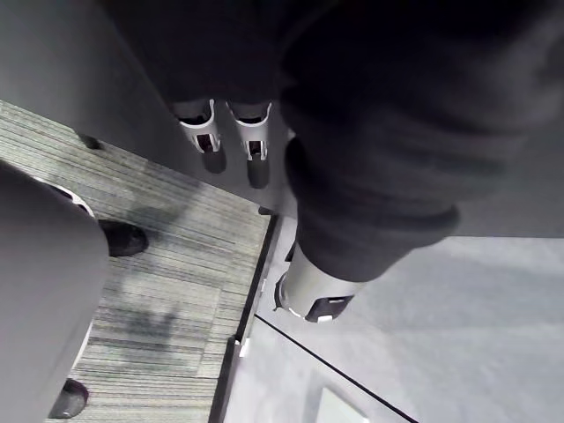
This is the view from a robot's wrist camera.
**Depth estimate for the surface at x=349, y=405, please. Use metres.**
approximately 0.360 metres

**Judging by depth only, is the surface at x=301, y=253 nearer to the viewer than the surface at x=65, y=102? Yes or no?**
yes

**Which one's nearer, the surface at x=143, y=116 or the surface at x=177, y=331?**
the surface at x=143, y=116

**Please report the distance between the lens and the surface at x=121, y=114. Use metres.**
approximately 0.231 metres

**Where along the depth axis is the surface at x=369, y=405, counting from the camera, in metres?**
approximately 0.337 metres

